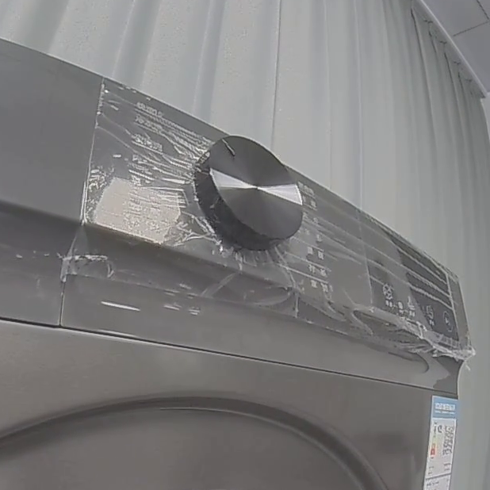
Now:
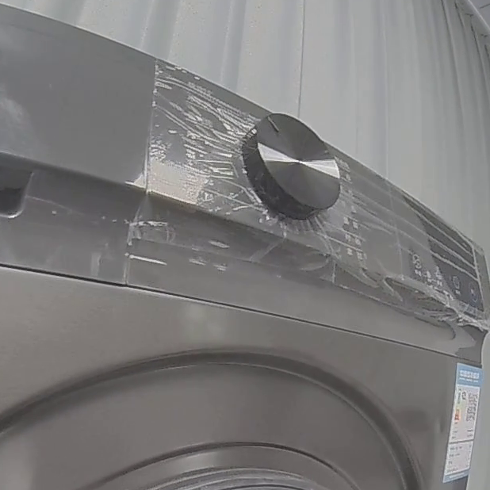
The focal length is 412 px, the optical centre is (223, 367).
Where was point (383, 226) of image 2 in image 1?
[351, 255]
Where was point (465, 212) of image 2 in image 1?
[438, 237]
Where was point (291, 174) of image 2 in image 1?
[247, 202]
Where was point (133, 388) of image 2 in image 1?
[73, 437]
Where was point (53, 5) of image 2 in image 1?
[25, 30]
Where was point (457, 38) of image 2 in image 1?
[430, 66]
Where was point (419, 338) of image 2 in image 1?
[390, 372]
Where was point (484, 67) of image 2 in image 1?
[457, 95]
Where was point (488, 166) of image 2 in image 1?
[460, 192]
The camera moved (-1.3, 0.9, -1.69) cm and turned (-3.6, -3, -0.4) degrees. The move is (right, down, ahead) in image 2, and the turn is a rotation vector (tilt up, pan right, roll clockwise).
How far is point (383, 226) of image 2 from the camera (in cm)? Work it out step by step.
Match in image 1: (351, 255)
Lens distortion: too large to triangulate
Estimated depth ≈ 27.3 cm
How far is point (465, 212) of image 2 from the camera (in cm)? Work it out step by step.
Match in image 1: (438, 237)
Lens distortion: too large to triangulate
Estimated depth ≈ 157.4 cm
